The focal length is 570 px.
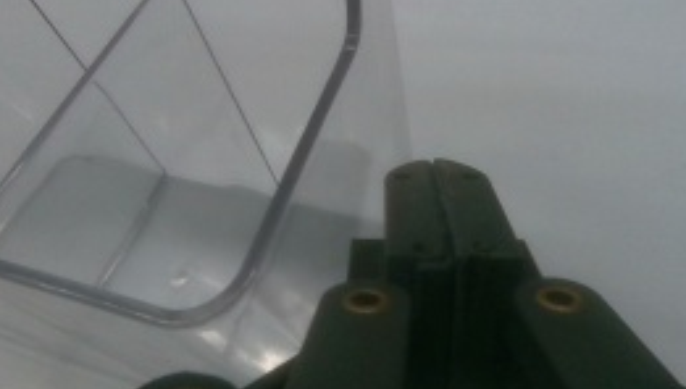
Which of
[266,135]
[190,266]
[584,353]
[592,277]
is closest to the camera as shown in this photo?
[584,353]

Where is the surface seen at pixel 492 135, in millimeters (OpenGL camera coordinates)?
(47, 19, -177)

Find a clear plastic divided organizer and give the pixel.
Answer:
(88, 116)

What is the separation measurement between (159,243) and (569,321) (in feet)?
0.46

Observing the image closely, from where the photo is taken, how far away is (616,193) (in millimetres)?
158

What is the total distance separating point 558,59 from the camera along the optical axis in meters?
0.19

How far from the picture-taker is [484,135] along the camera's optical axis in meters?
0.18

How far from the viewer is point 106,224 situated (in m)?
0.18

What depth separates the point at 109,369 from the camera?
0.505 feet

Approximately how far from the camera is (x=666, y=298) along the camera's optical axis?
141 mm

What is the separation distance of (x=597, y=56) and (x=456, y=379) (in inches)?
5.77

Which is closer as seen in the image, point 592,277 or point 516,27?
point 592,277

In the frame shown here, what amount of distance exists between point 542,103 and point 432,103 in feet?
0.12

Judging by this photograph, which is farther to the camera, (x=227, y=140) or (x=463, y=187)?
(x=227, y=140)

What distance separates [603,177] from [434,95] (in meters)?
0.06

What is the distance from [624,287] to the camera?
0.14 metres

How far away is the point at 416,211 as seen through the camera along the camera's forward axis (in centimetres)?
9.0

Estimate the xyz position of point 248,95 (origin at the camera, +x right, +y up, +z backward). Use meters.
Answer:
(-0.033, 0.035, -0.204)
